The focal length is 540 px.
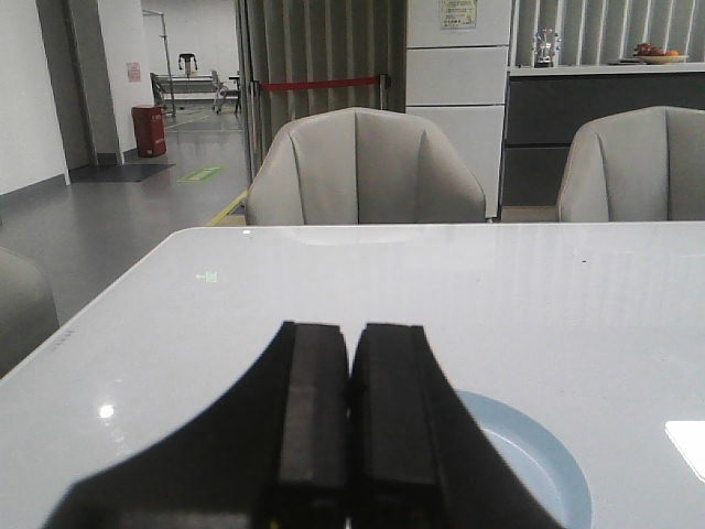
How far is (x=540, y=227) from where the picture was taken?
87.8 cm

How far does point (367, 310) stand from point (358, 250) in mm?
202

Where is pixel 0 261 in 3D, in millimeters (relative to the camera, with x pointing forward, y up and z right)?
(715, -28, -463)

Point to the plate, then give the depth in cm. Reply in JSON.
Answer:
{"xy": [529, 464], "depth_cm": 37.2}

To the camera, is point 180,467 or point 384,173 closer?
point 180,467

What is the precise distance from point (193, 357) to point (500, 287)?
36.3cm

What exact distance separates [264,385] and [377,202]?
110.4 centimetres

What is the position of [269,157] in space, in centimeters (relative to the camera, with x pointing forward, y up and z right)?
(114.1, 17.6, -17.8)

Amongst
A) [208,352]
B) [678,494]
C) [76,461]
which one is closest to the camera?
[678,494]

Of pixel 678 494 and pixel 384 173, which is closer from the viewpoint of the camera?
pixel 678 494

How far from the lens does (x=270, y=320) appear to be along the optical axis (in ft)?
1.940

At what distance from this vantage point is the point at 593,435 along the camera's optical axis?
0.397m

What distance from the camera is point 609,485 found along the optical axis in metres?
0.351

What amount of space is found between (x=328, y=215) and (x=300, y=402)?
3.586 feet

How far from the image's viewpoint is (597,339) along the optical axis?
1.733 feet

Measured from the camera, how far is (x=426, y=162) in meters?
1.142

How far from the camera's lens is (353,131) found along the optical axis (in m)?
1.196

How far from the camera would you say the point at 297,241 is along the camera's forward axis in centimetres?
84.2
